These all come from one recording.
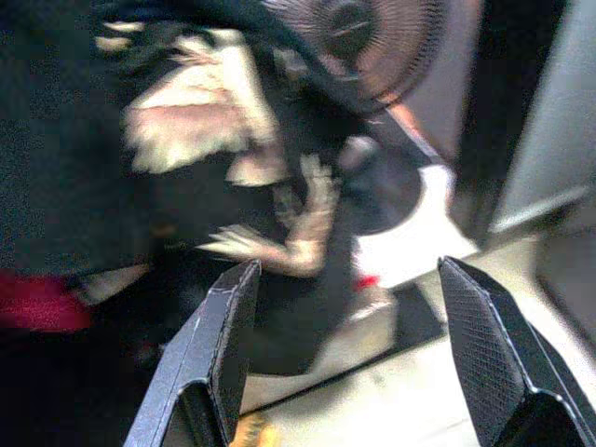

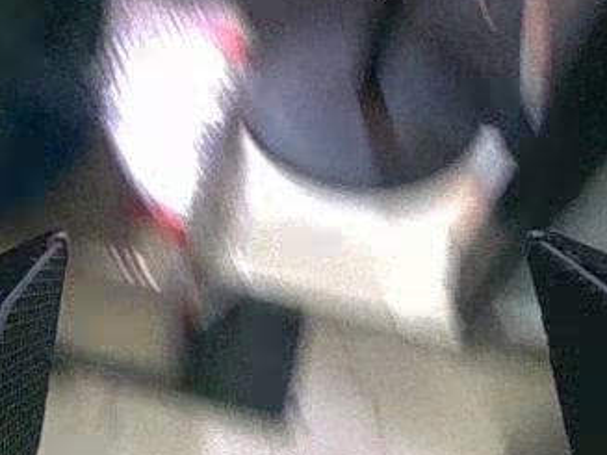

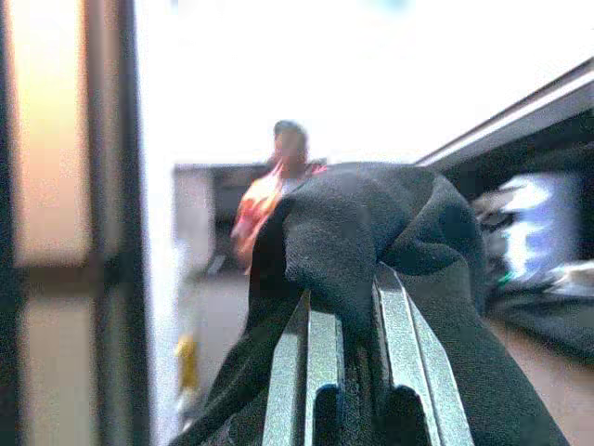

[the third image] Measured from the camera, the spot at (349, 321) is 8 cm away.
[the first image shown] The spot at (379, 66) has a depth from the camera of 68 cm.
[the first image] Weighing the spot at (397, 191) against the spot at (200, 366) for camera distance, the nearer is the spot at (200, 366).
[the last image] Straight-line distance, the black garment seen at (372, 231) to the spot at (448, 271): 3 cm.
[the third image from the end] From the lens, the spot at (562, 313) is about 74 cm away.
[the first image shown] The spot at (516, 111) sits 58 cm from the camera.
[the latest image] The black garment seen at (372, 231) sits 10 cm from the camera.
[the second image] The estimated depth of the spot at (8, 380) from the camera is 8 cm.
